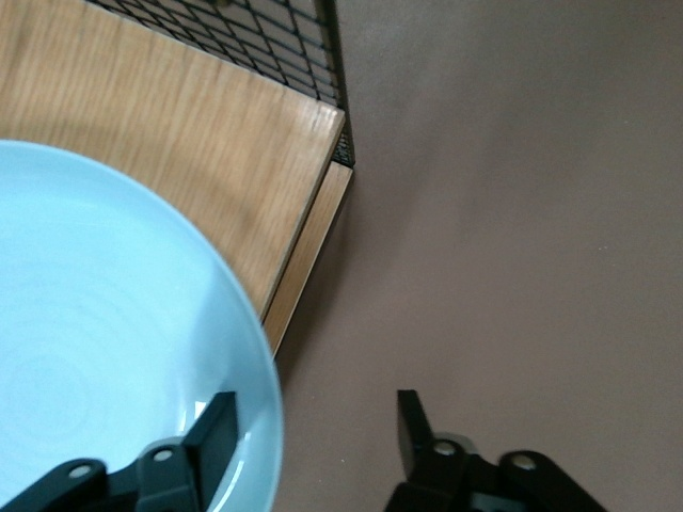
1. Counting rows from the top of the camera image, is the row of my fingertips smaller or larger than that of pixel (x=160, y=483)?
Smaller
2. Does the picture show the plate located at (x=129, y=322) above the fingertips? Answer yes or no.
Yes
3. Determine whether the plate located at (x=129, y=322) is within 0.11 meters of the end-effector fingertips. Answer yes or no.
Yes
